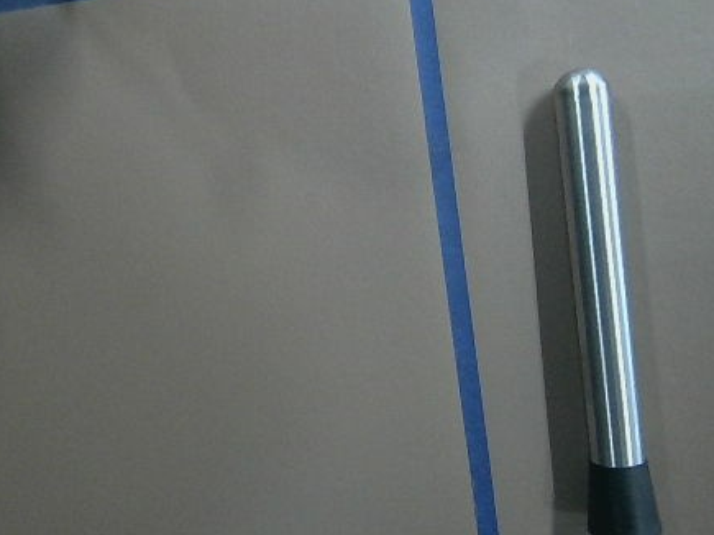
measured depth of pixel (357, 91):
34.0 centimeters
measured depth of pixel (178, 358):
36.1 centimeters
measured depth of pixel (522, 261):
34.9 centimeters
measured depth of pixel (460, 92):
33.9 centimeters
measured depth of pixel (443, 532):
36.9 centimeters
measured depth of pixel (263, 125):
34.4 centimeters
